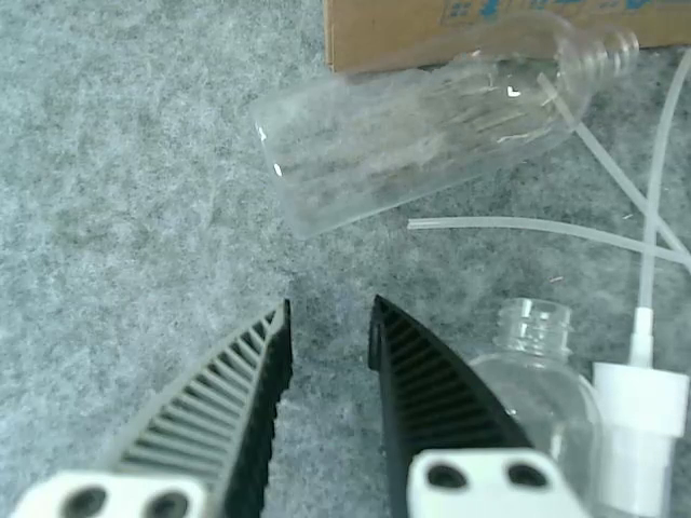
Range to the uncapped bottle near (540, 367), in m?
0.141 metres
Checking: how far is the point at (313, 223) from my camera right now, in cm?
17.0 centimetres
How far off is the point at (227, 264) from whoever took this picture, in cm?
17.0 centimetres
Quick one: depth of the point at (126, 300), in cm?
16.9 centimetres
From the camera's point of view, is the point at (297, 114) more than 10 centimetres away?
Yes
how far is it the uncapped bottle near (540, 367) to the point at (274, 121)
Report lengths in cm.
11.9 centimetres
